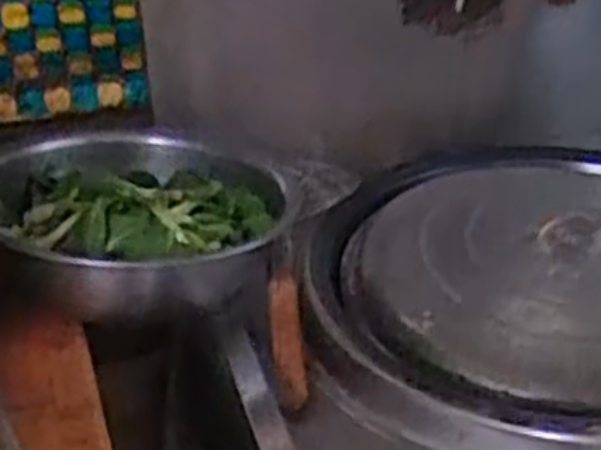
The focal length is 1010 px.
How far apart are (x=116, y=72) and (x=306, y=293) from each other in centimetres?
61.0

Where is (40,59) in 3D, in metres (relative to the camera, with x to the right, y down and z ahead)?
(-0.395, -0.254, 1.630)

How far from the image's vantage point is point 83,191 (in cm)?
120.3

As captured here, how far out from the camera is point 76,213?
1.159m

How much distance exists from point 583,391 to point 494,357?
10.6 cm

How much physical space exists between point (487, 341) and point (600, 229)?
23.5 centimetres

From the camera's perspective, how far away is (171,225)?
1.193m

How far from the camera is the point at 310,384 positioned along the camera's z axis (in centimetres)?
114.2

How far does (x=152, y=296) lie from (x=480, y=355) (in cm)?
37.0

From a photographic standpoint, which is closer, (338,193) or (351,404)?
(351,404)

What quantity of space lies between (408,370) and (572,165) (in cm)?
56.1

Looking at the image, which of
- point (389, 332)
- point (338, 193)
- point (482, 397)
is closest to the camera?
point (482, 397)

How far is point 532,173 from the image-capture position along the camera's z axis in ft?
4.748

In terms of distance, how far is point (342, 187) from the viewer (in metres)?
1.402

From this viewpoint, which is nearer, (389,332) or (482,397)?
(482,397)

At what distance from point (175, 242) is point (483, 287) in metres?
0.369

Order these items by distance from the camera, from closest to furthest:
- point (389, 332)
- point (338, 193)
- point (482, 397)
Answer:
point (482, 397) < point (389, 332) < point (338, 193)

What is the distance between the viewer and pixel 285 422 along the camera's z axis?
1.112 meters

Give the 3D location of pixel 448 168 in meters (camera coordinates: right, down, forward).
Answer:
(0.215, -0.083, 1.466)

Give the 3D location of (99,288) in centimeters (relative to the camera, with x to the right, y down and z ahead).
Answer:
(-21.1, 6.8, 111.5)

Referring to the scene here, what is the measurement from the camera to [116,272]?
106.5 centimetres

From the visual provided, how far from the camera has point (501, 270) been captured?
4.059 ft

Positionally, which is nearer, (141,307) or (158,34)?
(141,307)
